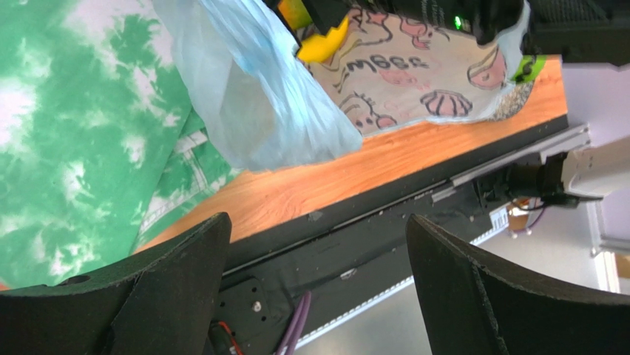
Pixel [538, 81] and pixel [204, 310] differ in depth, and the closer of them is pixel [204, 310].
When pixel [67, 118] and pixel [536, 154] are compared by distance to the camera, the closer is pixel [67, 118].
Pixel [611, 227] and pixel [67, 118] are 104 cm apart.
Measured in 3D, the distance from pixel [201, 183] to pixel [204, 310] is 25 cm.
